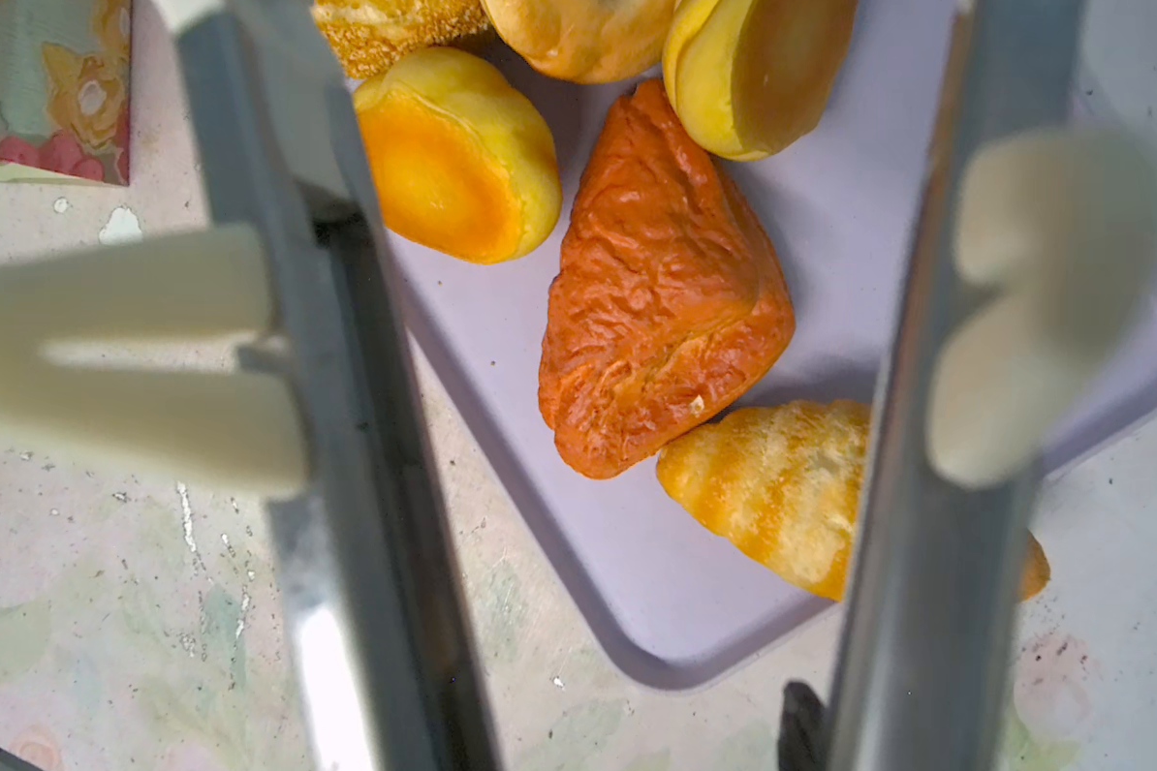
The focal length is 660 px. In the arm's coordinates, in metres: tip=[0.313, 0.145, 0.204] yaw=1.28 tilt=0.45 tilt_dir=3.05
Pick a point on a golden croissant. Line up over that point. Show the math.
Golden croissant: at (766, 469)
Spot straight below the gripper: (658, 467)
Gap right in the image: about 0.040 m
Gap up in the image: about 0.003 m
Image right, in the arm's axes = (cos(yaw), sin(yaw)) = (cos(1.28), sin(1.28)) = (0.287, 0.958)
Image up, in the arm's axes = (-sin(yaw), cos(yaw)) = (-0.958, 0.287)
Move = gap right * image right + gap up * image up = 0.040 * (0.287, 0.958) + 0.003 * (-0.958, 0.287) = (0.009, 0.039) m
Goal = tip + move = (0.313, 0.145) + (0.009, 0.039) = (0.322, 0.184) m
Length of the move = sqrt(0.009^2 + 0.039^2) = 0.040 m
Lined up to begin with (within 0.02 m)? 0.040 >= 0.02, so no
